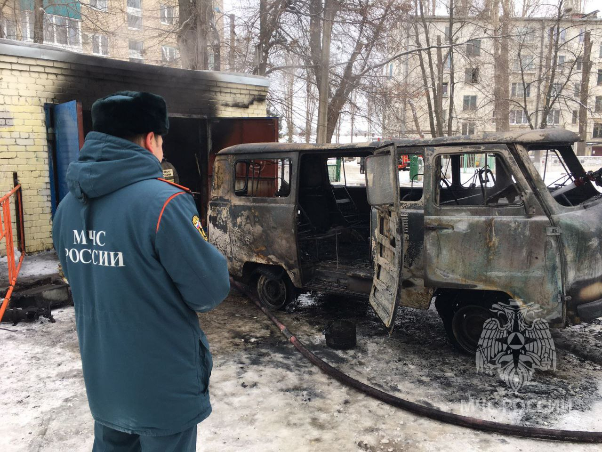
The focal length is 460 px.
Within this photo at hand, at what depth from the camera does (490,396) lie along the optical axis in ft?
12.2

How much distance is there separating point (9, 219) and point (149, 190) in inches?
192

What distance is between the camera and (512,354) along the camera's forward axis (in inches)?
167

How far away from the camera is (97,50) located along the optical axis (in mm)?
25287

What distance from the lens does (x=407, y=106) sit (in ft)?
66.1

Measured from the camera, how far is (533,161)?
4.39m

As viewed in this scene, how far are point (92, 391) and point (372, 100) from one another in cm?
1470

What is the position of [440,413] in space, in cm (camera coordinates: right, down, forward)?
(102, 137, 334)

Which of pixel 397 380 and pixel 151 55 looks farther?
pixel 151 55

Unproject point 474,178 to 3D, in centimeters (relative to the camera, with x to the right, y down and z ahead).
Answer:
(201, -55, 526)

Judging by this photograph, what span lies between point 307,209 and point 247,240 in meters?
1.15

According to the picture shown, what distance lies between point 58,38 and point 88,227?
85.7 feet

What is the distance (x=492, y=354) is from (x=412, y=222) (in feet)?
4.74

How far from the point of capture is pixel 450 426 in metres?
3.29

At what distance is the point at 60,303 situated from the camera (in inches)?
233

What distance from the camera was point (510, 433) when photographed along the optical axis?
3144mm

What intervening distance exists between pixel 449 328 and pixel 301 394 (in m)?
1.69

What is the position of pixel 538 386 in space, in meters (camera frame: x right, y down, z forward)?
(2.02, 1.36, 3.87)

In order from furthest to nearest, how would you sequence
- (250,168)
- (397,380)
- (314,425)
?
1. (250,168)
2. (397,380)
3. (314,425)

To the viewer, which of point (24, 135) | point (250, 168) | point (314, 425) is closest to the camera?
point (314, 425)

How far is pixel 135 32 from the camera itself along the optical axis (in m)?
26.5

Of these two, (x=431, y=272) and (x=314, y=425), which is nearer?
(x=314, y=425)

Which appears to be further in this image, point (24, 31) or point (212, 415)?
point (24, 31)
